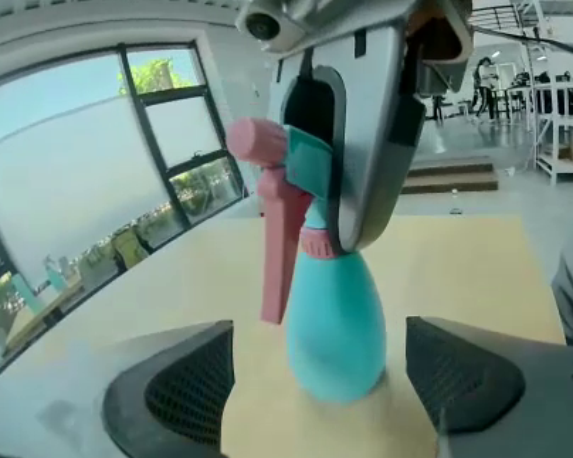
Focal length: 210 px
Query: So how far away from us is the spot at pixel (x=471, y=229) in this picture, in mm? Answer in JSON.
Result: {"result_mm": 277}
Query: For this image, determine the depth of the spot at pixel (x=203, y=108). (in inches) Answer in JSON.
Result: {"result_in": 97.0}
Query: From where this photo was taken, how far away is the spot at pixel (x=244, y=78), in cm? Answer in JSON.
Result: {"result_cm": 205.8}
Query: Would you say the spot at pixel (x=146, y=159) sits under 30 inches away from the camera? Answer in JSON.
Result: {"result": false}
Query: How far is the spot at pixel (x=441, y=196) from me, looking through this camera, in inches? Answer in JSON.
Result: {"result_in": 74.4}
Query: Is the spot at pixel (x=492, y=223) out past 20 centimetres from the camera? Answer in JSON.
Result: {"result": true}
